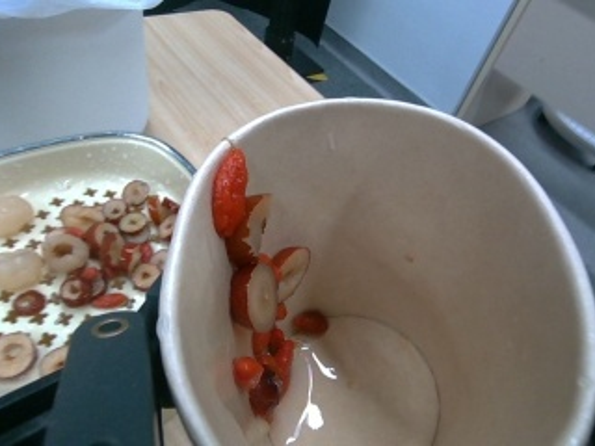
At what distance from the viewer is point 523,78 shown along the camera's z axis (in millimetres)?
1299

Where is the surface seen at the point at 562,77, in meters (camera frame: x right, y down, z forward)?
(0.819, -0.452, 1.204)

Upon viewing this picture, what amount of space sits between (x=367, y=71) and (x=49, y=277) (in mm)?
1783

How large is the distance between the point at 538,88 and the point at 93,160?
142.5 cm

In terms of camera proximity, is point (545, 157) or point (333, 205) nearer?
point (333, 205)

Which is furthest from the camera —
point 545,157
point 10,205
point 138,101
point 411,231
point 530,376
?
point 545,157

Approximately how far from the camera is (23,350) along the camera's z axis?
7.17 inches

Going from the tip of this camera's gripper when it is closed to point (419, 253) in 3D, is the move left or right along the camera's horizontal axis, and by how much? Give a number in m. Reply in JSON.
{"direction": "right", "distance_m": 0.025}

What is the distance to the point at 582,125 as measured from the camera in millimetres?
1208

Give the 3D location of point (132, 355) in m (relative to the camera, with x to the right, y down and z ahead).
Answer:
(-0.025, 0.021, 0.063)

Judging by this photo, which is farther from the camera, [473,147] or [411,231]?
[411,231]

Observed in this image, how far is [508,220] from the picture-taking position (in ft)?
0.278

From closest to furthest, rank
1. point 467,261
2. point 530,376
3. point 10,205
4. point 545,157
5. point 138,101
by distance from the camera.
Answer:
1. point 530,376
2. point 467,261
3. point 10,205
4. point 138,101
5. point 545,157

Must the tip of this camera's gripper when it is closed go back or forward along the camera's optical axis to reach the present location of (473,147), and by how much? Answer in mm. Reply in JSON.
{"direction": "back", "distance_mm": 23}

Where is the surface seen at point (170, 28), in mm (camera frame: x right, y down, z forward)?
(-185, -283, 594)

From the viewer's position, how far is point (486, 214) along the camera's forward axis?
3.58 inches

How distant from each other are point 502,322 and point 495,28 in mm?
1499

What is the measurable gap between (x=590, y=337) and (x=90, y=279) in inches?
8.09

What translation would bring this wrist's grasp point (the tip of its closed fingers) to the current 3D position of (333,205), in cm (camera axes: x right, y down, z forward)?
(-0.2, -1.2, 1.7)

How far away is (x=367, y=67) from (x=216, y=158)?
1.857 metres

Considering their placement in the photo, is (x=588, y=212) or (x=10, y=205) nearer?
(x=10, y=205)

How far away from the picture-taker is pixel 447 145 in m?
0.093

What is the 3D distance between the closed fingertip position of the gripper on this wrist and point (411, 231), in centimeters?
2.6

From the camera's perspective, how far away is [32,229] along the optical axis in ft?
0.752

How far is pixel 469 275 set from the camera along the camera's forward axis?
0.344 feet

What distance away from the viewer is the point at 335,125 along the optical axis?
3.97 inches

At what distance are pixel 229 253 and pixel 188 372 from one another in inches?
1.29
